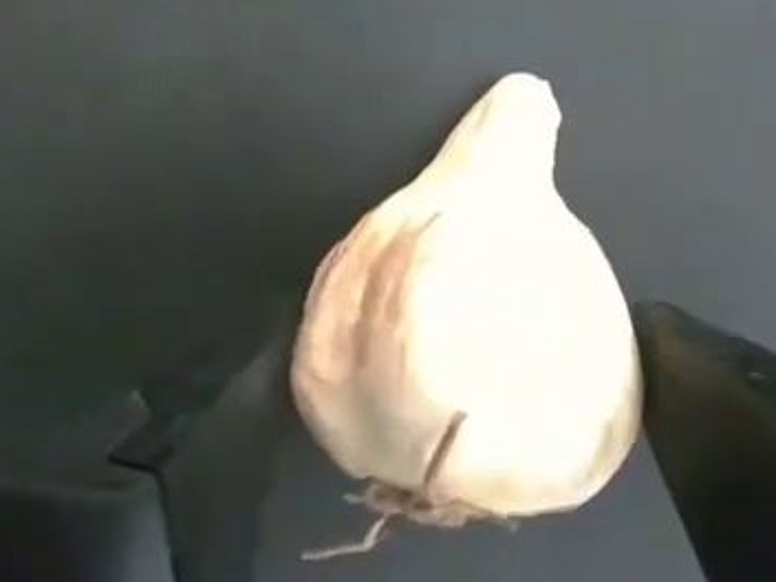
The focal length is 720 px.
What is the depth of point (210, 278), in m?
0.117
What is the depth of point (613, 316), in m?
0.096
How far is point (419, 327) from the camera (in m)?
0.085
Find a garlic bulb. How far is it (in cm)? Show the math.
Location: (468, 369)
Edges: (404, 188), (517, 517)
Size in the image = sqrt((517 - 404)**2 + (517 - 188)**2) = 348 px
Real size ~ 4.5 cm
Distance from the camera = focal length * real size / size in the image = 720 * 4.5 / 348 = 9.3 cm
